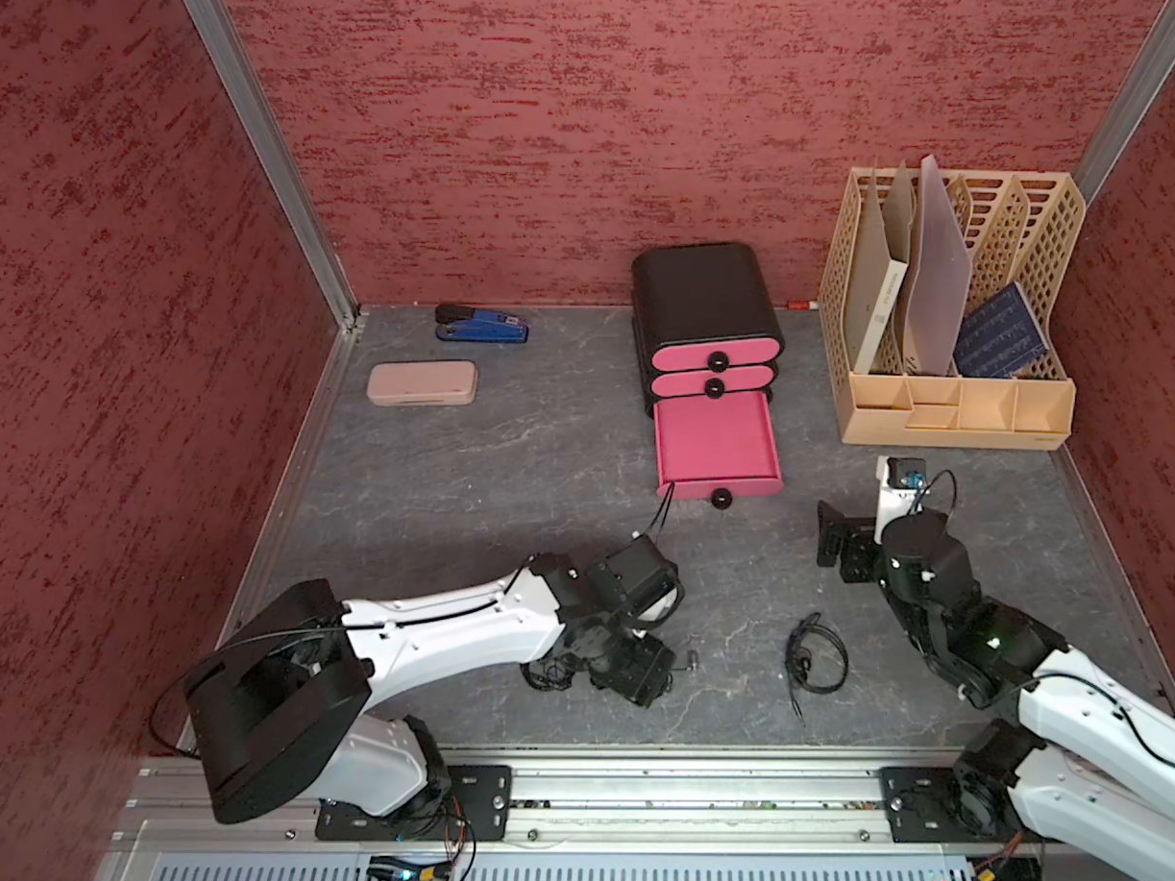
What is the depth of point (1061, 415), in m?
1.040
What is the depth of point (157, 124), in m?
0.791
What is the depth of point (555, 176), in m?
1.058
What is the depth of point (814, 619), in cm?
88.4
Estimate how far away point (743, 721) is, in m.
0.815
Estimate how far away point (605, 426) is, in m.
1.081
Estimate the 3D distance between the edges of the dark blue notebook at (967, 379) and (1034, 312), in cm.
13.2
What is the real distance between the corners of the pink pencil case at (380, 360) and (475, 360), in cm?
15.0
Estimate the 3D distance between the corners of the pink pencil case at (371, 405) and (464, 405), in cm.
14.8
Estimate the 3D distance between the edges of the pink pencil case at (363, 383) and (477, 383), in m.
0.180
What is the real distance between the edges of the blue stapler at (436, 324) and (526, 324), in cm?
15.3
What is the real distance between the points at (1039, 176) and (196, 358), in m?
1.202
